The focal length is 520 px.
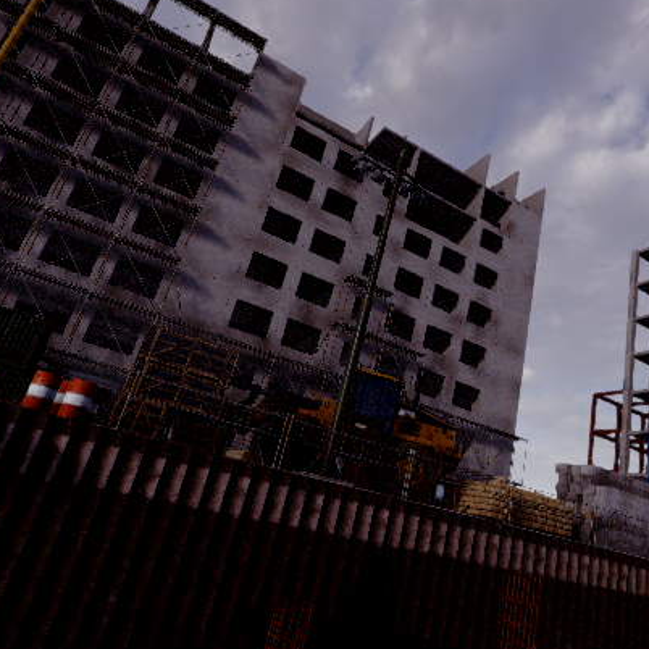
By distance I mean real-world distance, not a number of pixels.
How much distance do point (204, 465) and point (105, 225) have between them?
28169 millimetres

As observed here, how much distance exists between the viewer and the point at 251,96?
4262cm

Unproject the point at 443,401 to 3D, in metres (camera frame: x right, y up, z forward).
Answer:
(10.38, -6.64, 43.71)

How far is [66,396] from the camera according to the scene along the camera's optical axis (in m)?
12.6

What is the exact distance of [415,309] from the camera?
4456 cm

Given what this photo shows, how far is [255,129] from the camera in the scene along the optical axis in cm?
4218

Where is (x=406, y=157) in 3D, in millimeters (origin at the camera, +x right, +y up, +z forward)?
(2843, 5714, 17447)

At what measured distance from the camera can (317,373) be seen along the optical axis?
39646 millimetres

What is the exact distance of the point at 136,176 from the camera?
1492 inches

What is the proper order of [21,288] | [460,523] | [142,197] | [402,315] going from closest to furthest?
[460,523] < [21,288] < [142,197] < [402,315]

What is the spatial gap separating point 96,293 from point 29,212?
680cm

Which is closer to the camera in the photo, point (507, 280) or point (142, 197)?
point (142, 197)

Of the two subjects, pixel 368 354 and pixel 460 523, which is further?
pixel 368 354

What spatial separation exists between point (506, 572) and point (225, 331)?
26.9 meters

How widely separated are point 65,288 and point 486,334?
33.7 meters

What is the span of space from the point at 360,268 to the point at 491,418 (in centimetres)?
1801

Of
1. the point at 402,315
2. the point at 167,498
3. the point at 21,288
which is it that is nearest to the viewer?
the point at 167,498

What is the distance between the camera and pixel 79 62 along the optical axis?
3820 centimetres

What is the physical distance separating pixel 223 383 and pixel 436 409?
29988mm

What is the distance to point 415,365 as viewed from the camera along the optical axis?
43.4 metres

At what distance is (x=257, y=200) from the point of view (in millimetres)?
40946

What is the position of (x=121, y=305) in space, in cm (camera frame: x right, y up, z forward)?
(-1272, 119, 3521)

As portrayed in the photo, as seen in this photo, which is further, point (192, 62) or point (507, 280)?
point (507, 280)
